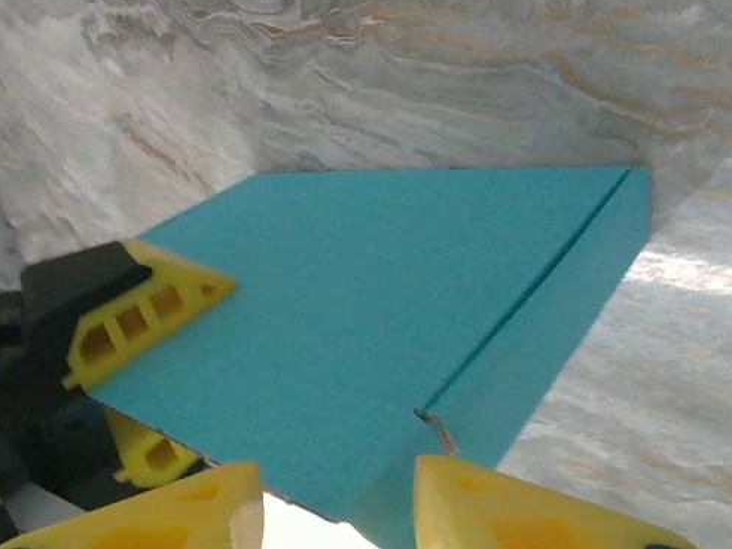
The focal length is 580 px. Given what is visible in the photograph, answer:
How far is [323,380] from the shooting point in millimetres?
131

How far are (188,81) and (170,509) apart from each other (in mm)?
298

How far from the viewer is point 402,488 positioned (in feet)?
0.351

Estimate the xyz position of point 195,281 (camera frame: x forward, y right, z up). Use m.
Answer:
(0.180, -0.054, -0.002)

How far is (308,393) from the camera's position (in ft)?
0.420

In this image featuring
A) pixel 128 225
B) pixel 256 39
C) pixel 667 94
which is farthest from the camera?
pixel 128 225

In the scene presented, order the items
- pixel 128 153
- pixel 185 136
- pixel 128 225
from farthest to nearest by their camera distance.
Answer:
1. pixel 128 225
2. pixel 128 153
3. pixel 185 136

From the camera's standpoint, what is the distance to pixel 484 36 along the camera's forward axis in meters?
0.209

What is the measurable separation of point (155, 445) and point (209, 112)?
0.206 metres

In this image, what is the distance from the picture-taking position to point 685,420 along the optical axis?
0.224m

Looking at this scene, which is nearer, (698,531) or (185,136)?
(698,531)

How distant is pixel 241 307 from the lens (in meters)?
0.175

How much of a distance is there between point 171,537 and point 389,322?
8.4 centimetres

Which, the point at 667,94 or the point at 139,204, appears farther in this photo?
the point at 139,204

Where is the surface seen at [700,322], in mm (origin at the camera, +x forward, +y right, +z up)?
(205, 114, -16)

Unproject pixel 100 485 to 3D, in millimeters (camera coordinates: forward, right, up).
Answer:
(165, -77, -62)

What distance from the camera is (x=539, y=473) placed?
28.3 centimetres

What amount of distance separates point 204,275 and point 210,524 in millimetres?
122

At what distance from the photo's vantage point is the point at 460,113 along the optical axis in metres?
0.228

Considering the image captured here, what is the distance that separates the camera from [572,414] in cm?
25.6

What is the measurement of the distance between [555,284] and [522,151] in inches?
3.37

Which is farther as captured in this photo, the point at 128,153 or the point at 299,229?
the point at 128,153

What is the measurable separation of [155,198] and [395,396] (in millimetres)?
332
